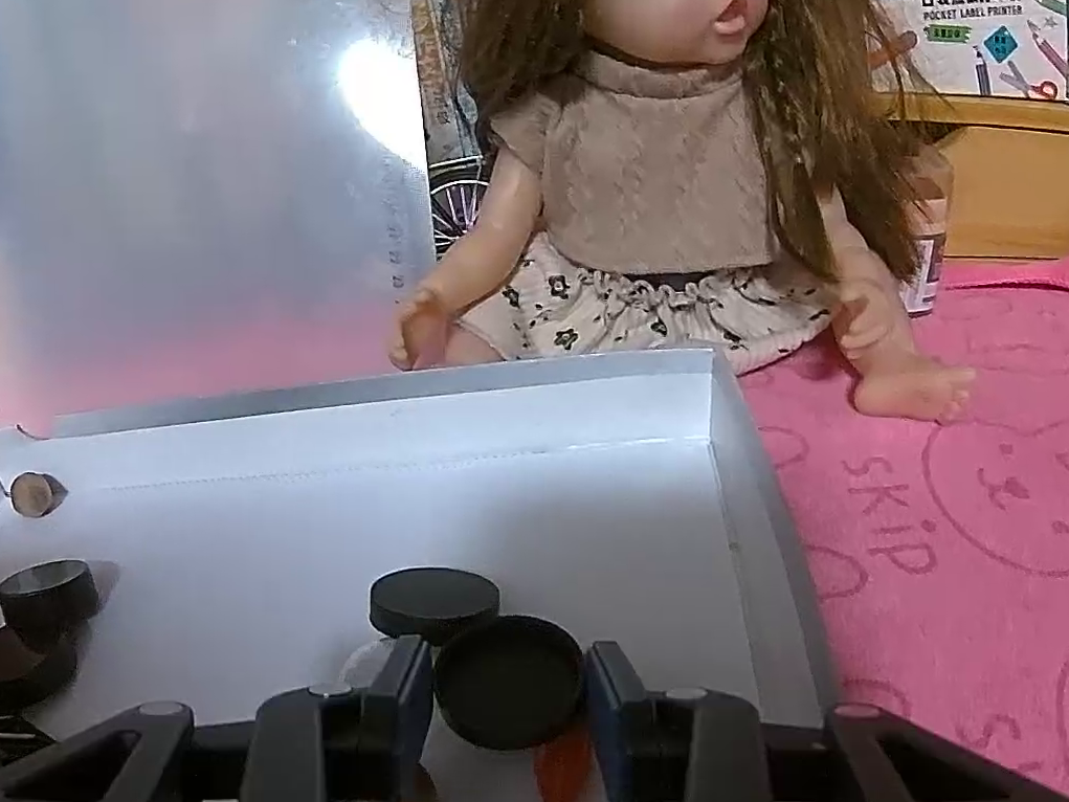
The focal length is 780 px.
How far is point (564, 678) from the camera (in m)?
0.159
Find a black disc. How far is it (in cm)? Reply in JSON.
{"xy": [512, 678], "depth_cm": 15.9}
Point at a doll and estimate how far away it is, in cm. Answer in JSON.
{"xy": [669, 30], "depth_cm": 22.6}
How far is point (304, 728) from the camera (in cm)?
8.3
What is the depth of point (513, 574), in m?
0.219
